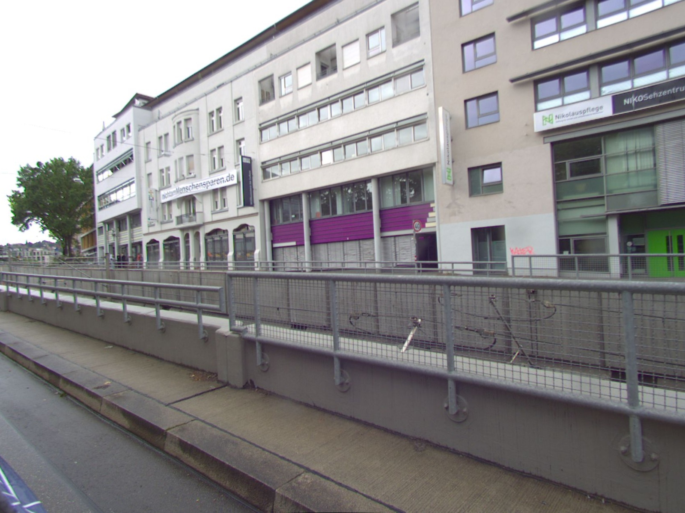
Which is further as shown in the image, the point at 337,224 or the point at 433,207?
the point at 337,224

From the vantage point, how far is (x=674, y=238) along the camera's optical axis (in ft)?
63.2

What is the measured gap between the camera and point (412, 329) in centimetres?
1225

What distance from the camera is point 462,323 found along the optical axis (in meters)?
11.3

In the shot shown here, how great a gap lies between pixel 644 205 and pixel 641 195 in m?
0.45

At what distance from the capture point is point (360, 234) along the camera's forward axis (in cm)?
2894

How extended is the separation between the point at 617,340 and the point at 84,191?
258ft

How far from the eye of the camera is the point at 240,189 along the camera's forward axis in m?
36.5

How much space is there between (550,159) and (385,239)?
10.6 metres

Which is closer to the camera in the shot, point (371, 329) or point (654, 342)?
point (654, 342)

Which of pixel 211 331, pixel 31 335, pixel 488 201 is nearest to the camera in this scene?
pixel 31 335

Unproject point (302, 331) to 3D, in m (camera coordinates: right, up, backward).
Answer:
(-1.44, -2.68, -15.57)

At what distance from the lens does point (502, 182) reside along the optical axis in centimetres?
2210

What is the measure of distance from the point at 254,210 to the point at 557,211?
22527 mm

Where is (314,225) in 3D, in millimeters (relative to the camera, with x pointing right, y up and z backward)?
(-2087, 2222, -31604)

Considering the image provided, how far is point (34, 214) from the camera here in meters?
68.0

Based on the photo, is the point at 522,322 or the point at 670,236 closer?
the point at 522,322

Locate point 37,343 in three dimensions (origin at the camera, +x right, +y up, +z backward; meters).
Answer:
(-4.87, -1.36, -6.75)

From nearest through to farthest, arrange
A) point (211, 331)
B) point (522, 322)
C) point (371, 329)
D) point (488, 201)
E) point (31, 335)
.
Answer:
point (31, 335) → point (522, 322) → point (371, 329) → point (211, 331) → point (488, 201)

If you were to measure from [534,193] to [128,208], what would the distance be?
44.4 meters

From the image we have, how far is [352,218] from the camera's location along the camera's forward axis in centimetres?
2935

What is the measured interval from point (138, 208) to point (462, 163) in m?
38.0

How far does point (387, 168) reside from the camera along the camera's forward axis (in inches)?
1042
